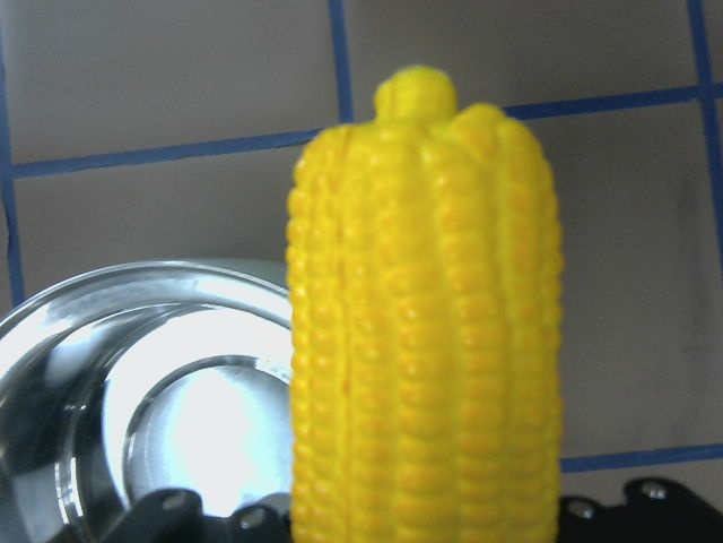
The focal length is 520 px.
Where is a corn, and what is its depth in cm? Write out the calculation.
Position in the image: (425, 260)
Edge pixels: (293, 304), (558, 304)
Apparent size = 558 - 293 = 265 px
Physical size ~ 5.0 cm
Depth = focal length * physical size / apparent size = 520 * 5.0 / 265 = 9.8 cm
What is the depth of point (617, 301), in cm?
34.7
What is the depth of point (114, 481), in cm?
31.6
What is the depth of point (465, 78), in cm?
35.5
